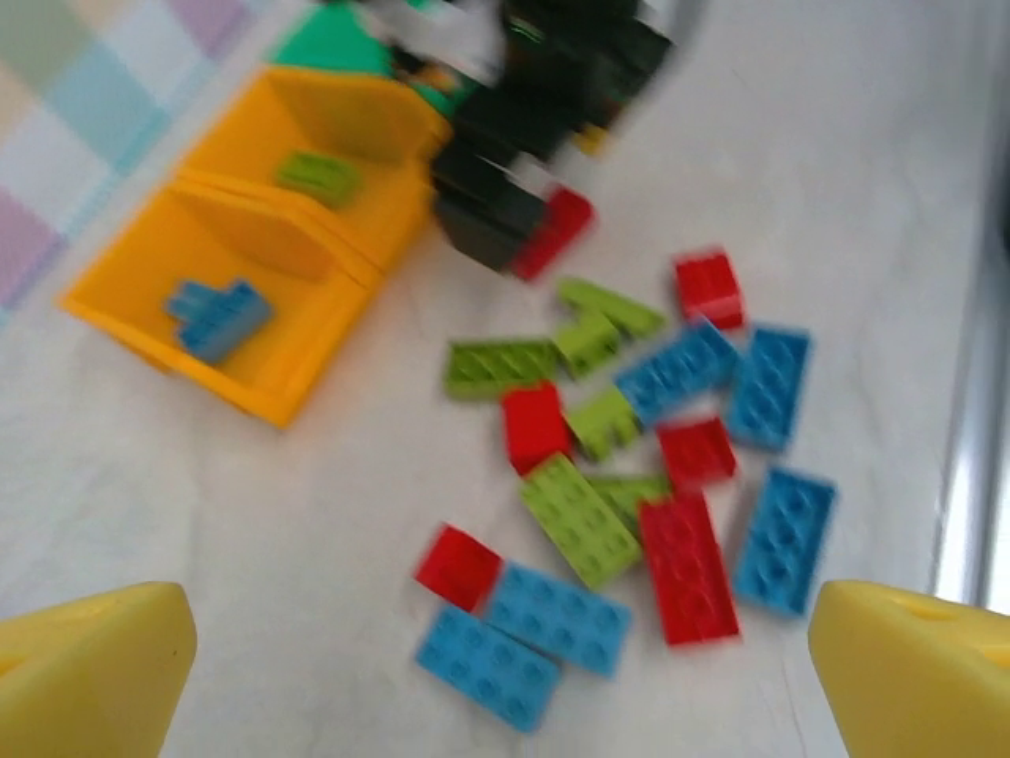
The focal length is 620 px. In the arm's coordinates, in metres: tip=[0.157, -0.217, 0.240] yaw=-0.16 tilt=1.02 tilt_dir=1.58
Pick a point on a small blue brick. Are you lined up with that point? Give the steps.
Small blue brick: pixel (507, 678)
Where the gripper would land if lowered straight down: (630, 707)
Gap right in the picture ≈ -0.053 m
Gap up in the picture ≈ 0.013 m
Picture right, in the arm's axes = (cos(yaw), sin(yaw)) = (cos(-0.16), sin(-0.16)) = (0.987, -0.159)
Picture up, in the arm's axes = (-sin(yaw), cos(yaw)) = (0.159, 0.987)
Move = gap right · picture right + gap up · picture up = -0.053 · (0.987, -0.159) + 0.013 · (0.159, 0.987) = (-0.050, 0.021) m
New position = tip + move = (0.157, -0.217) + (-0.050, 0.021) = (0.107, -0.196) m
Length of the move = √((-0.050)² + 0.021²) = 0.054 m
Lined up (within 0.02 m)? 0.054 ≥ 0.02, so no
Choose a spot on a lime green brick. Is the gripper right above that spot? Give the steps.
Lime green brick: pixel (573, 514)
Where the gripper would land if lowered straight down: (630, 707)
Gap right in the picture ≈ -0.017 m
Gap up in the picture ≈ 0.083 m
Picture right, in the arm's axes = (cos(yaw), sin(yaw)) = (cos(-0.16), sin(-0.16)) = (0.987, -0.159)
Picture up, in the arm's axes = (-sin(yaw), cos(yaw)) = (0.159, 0.987)
Move = gap right · picture right + gap up · picture up = -0.017 · (0.987, -0.159) + 0.083 · (0.159, 0.987) = (-0.004, 0.085) m
New position = tip + move = (0.157, -0.217) + (-0.004, 0.085) = (0.153, -0.132) m
Length of the move = √((-0.004)² + 0.085²) = 0.085 m
Lined up (within 0.02 m)? 0.085 ≥ 0.02, so no
